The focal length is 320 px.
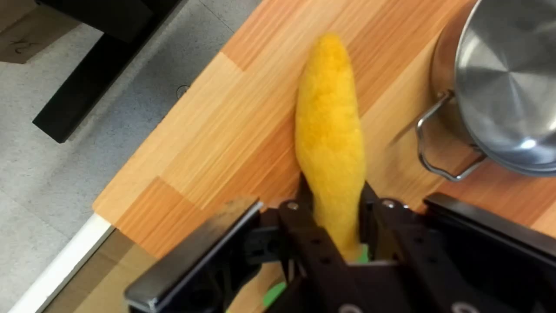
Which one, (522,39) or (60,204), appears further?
(60,204)

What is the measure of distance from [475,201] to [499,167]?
0.081 feet

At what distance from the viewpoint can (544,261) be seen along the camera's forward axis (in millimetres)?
90

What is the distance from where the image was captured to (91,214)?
0.77 metres

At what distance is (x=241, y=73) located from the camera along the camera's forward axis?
0.17 metres

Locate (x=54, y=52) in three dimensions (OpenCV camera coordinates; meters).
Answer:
(-0.490, -0.231, 0.701)

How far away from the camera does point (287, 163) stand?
7.26 inches

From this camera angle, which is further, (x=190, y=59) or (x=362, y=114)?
(x=190, y=59)

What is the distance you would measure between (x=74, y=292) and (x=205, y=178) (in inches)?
7.34

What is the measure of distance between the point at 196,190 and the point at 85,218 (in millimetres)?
731

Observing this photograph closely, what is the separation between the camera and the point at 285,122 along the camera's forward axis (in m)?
0.18

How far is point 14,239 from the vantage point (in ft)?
2.52

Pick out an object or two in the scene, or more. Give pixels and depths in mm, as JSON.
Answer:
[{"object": "silver pot", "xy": [512, 87], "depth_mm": 167}, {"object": "carrot", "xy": [331, 117], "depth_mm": 143}]

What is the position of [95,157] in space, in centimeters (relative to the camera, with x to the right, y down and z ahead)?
(-42.6, 0.0, 74.2)

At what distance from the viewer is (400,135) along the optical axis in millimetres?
187

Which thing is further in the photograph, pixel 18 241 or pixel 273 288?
pixel 18 241

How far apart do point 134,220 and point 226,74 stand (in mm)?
98

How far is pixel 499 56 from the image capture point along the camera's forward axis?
0.536 ft
